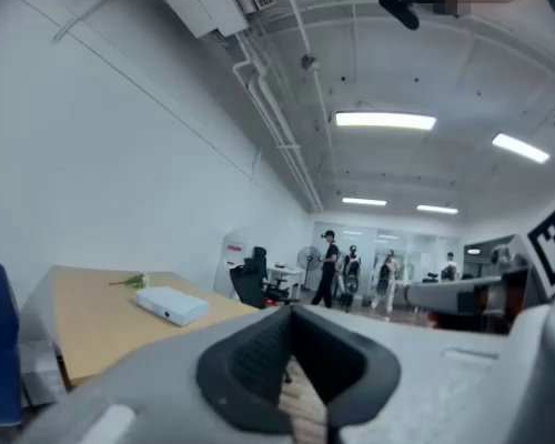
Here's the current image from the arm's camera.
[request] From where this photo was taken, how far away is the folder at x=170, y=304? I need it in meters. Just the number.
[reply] 0.71
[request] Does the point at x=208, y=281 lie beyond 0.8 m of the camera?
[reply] yes
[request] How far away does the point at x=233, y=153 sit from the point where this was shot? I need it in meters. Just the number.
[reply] 2.26
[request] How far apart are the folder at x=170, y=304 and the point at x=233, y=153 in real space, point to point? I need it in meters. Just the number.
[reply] 2.08
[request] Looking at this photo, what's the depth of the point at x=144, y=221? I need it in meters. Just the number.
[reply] 1.24
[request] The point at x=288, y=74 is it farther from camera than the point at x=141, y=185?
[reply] yes
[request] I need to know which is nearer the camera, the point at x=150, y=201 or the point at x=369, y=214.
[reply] point at x=150, y=201
